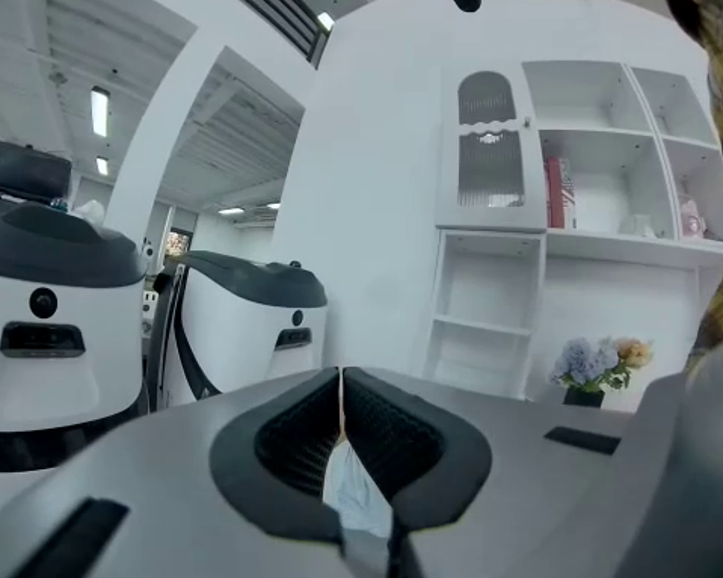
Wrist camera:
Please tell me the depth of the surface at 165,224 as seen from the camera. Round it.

480 cm

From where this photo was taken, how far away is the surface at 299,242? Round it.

130 cm

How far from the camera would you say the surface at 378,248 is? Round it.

103 cm

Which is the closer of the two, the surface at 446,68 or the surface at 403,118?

the surface at 446,68

